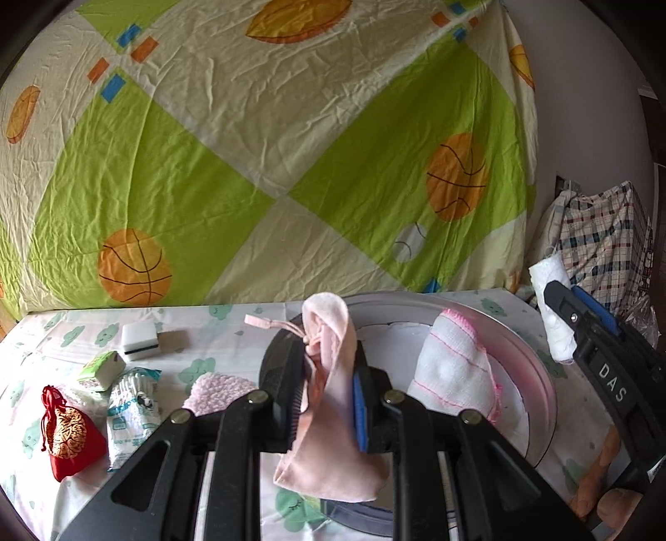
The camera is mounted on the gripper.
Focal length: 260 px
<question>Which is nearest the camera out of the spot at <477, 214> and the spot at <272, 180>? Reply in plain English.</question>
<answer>Comparing the spot at <477, 214> with the spot at <272, 180>, the nearer to the camera is the spot at <272, 180>.</answer>
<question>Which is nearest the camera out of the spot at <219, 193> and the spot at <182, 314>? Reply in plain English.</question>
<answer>Comparing the spot at <219, 193> with the spot at <182, 314>, the nearer to the camera is the spot at <219, 193>.</answer>
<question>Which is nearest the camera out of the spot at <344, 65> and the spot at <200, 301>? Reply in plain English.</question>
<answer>Comparing the spot at <344, 65> with the spot at <200, 301>, the nearer to the camera is the spot at <344, 65>.</answer>
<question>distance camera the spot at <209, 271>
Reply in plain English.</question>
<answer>The range from the camera to the spot at <209, 271> is 36.9 cm.</answer>
